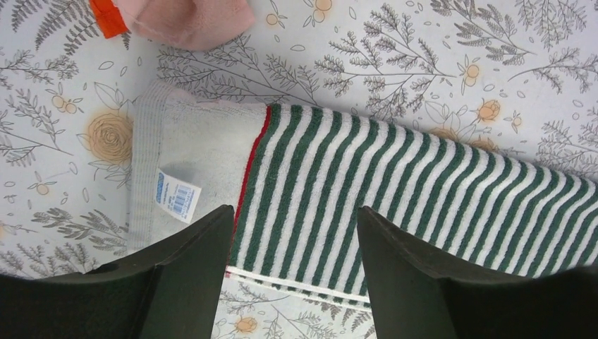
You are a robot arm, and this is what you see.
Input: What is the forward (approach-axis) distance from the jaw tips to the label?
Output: 5.8 centimeters
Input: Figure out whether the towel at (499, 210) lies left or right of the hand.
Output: right
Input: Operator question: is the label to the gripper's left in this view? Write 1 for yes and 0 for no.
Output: 1
